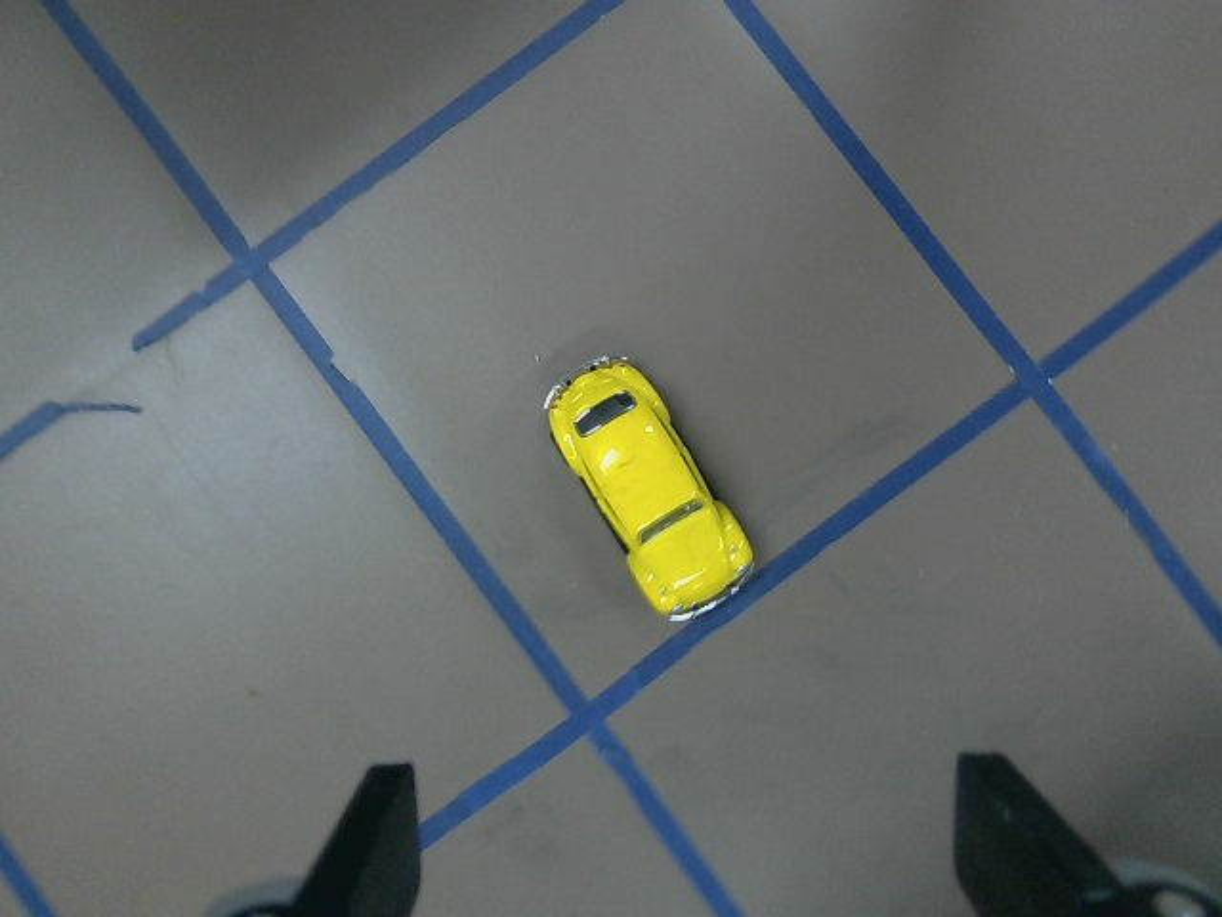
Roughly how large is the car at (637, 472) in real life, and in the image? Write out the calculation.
Actual span ≈ 10.7 cm
Endpoints: (576, 373), (719, 603)
Span in pixels = sqrt((719 - 576)^2 + (603 - 373)^2) = 271 px
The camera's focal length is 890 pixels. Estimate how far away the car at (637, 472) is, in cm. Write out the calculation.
Distance = focal length * actual span / span in pixels = 890 * 10.7 / 271 = 35.1 cm
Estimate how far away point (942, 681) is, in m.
0.356
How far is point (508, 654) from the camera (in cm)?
35.5
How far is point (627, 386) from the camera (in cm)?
34.5
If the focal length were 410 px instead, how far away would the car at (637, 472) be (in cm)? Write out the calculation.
Distance = focal length * actual span / span in pixels = 410 * 10.7 / 271 = 16.2 cm
